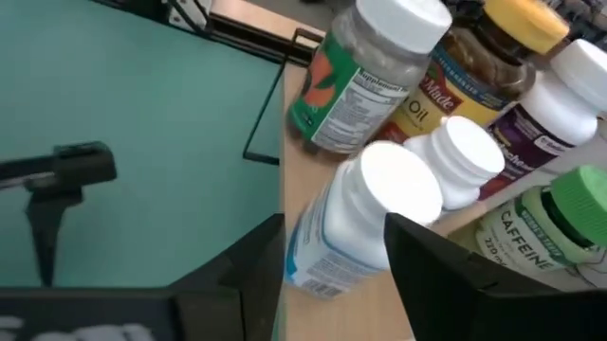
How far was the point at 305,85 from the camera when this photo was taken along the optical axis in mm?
197

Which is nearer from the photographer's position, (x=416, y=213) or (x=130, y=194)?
(x=416, y=213)

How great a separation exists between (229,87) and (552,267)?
400 mm

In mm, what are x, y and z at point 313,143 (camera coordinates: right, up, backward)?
(6, 19, -211)

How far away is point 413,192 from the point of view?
12.3cm

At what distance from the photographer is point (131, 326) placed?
0.036 metres

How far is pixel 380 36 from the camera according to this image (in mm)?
156

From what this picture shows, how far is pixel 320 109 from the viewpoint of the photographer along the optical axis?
0.627 ft

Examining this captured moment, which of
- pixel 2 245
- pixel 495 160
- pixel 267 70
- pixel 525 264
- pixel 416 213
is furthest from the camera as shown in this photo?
pixel 267 70

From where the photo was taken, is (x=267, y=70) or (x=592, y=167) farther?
(x=267, y=70)

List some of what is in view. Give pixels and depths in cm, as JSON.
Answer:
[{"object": "yellow cap", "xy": [527, 23], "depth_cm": 16.5}, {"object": "orange-and-green label", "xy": [356, 80], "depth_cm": 16.8}]

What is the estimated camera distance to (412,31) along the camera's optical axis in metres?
0.155

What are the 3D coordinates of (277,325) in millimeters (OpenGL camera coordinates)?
(-14, -76, -152)

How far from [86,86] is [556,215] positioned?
1.438 ft

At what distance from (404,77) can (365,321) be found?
13.6 cm

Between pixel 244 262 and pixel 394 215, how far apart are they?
0.055m

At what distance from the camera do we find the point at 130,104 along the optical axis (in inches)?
13.93

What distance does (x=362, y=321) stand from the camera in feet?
0.556
